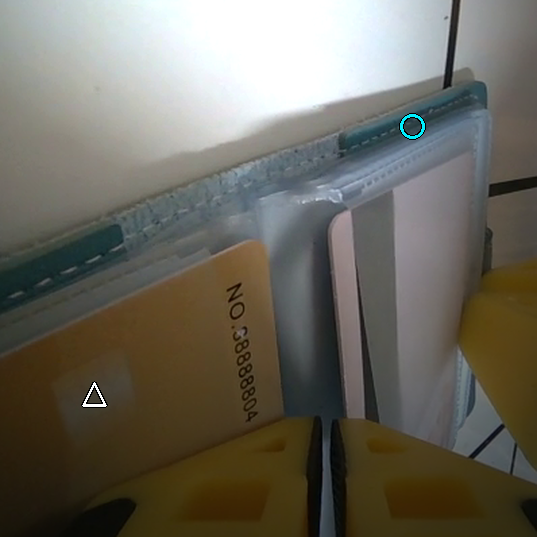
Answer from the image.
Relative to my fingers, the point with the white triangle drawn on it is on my left.
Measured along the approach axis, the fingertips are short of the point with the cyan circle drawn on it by 0.045 m.
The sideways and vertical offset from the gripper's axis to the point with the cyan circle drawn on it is 0.018 m to the right and 0.045 m up.
